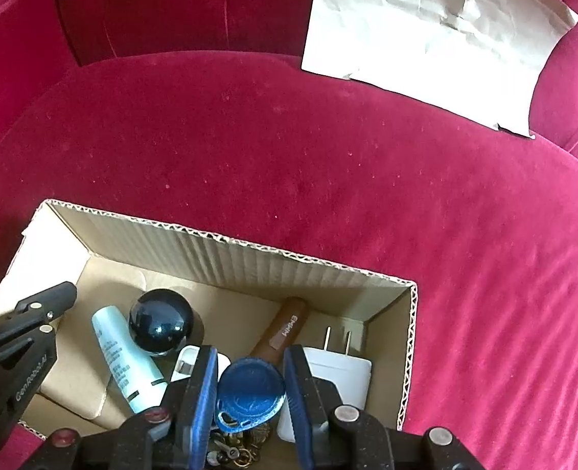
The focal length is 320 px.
Q: How much farther off is point <105, 288> than point <88, 396>? Answer in millimetres. Tell me briefly.
A: Looks like 39 millimeters.
Q: In this image, is point <199, 289> over 290 millimeters away from the camera? Return a boolean.
A: false
Q: How far does the camera sit from point <2, 265>? Answer in millimetres. Tell me briefly.
A: Looks like 198 millimeters.
Q: How far off is point <63, 363> from whoever took this picture? Answer in millimetres. Tell me briefly.
A: Close to 163 millimeters.
Q: Point <426, 320> is how far from the camera? Answer in millimetres. Tell me briefly.
A: Maybe 196 millimeters.
Q: From point <105, 288>, how far is point <63, 363>? Answer in millimetres. Tell me briefly.
A: Just about 64 millimeters.
Q: How far does the camera sit from point <360, 236>? Answer in millimetres. Tell me briefly.
A: Somewhere near 225 millimeters.
